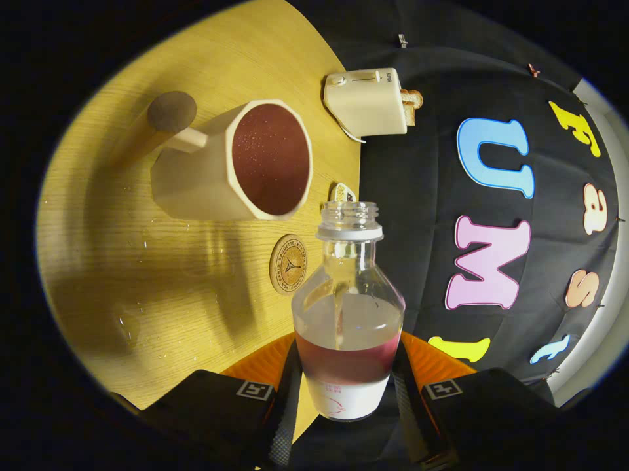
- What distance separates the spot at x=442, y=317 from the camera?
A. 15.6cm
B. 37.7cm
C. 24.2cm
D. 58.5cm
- D
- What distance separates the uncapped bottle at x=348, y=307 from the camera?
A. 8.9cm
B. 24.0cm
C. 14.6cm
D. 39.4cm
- A
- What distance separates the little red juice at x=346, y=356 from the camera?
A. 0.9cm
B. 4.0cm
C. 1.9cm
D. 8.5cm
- D
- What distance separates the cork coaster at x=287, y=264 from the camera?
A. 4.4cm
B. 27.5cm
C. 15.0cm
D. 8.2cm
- B
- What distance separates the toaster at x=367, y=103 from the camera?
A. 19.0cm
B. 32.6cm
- B
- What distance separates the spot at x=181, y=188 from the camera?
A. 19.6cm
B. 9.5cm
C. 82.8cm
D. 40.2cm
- B
